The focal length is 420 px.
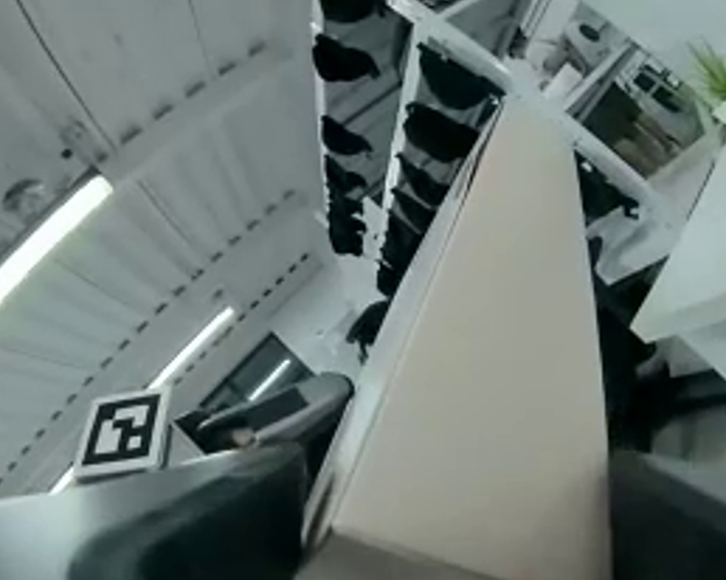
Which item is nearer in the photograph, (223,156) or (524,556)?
(524,556)

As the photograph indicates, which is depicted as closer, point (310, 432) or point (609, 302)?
point (310, 432)

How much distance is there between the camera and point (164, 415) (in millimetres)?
294

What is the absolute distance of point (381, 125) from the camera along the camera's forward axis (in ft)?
7.675

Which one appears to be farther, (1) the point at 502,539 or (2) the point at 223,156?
(2) the point at 223,156

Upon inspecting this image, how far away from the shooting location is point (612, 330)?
1.181 meters

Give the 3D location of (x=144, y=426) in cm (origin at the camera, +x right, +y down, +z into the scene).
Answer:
(-15.3, 9.5, 28.8)

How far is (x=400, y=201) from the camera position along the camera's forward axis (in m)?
1.777

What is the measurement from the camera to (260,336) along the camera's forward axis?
5112mm

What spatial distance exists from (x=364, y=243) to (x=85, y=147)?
1747 millimetres

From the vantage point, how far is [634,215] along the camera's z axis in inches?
35.36

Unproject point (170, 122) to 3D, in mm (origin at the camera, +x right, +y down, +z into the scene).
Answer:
(-1219, -999, 2486)

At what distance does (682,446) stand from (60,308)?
12.486 feet

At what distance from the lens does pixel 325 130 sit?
5.823ft

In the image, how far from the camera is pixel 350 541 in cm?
7.0

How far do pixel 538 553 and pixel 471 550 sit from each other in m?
0.014

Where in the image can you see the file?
[485, 401]

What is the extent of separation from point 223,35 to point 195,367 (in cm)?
370.6
